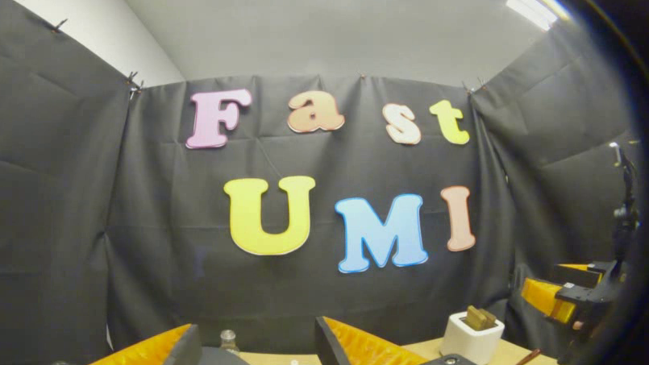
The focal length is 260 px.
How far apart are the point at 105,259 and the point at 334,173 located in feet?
3.59

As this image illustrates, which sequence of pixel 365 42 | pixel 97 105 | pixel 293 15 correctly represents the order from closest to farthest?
pixel 97 105 < pixel 293 15 < pixel 365 42

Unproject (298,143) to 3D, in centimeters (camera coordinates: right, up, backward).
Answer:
(-10.9, 19.3, -112.0)

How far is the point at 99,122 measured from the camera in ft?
2.83

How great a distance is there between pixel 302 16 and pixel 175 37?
5.132ft

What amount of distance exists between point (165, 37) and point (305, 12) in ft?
5.65

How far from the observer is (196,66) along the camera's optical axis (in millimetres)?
2827

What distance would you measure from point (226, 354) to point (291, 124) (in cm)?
105.1

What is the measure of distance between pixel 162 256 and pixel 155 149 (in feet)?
1.92

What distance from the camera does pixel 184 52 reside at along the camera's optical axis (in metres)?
2.56

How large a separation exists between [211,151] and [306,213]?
0.53 meters

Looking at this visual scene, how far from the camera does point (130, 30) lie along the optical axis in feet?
5.43

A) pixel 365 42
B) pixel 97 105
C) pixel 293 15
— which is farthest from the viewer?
pixel 365 42

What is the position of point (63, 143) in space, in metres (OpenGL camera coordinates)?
(-1.025, 0.214, -0.623)

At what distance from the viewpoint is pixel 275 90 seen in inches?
49.22

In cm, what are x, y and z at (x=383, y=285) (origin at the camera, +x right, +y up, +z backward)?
(24.8, -43.6, -90.5)

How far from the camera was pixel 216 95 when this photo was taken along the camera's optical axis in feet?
3.92

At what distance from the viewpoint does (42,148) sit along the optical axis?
50.3cm

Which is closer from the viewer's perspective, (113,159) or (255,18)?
(113,159)

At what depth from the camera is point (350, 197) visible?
40.52 inches

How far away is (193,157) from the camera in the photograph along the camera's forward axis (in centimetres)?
104.1

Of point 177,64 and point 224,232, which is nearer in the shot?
point 224,232
